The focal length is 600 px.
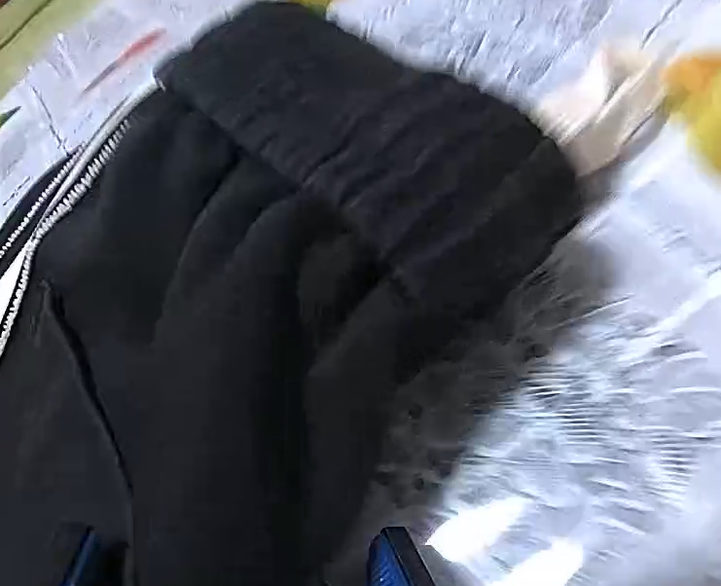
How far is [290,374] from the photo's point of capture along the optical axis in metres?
0.121

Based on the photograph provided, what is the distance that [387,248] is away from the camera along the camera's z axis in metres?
0.120

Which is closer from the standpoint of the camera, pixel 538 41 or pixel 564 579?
pixel 564 579

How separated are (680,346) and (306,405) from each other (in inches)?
3.53

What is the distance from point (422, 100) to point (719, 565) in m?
0.118

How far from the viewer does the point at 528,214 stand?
0.414ft

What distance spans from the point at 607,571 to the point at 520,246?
0.070 meters

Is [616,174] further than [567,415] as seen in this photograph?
Yes

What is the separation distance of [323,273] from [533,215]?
0.047 metres

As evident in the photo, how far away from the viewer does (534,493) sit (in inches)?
4.86

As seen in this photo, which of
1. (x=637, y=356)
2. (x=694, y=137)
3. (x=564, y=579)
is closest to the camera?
(x=564, y=579)

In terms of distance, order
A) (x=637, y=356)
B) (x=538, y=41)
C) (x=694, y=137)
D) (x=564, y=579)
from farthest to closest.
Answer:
(x=538, y=41) → (x=694, y=137) → (x=637, y=356) → (x=564, y=579)

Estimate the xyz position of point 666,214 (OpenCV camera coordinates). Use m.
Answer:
(0.085, -0.024, 0.151)

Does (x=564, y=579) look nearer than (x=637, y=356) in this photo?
Yes

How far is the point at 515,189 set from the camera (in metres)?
0.125

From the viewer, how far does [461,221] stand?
122 mm

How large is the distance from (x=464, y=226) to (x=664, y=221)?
2.70 inches

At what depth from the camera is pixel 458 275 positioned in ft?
0.396

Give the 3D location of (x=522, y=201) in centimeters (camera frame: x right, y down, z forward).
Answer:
(3.5, -2.0, 12.6)

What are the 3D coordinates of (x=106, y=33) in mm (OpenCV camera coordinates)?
(-196, -223, 436)

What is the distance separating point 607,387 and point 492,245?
0.043m

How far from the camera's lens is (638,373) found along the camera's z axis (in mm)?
130

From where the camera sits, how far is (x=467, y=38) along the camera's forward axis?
0.232 meters
